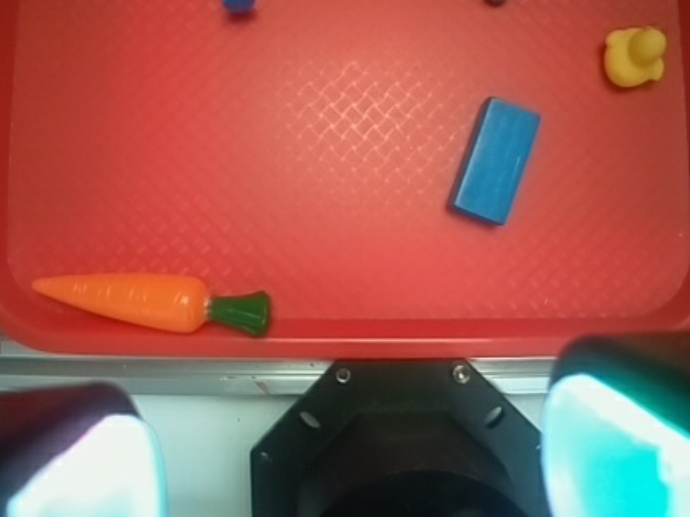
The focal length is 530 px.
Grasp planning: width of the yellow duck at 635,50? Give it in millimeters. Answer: 28 mm
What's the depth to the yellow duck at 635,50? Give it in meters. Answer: 0.274 m
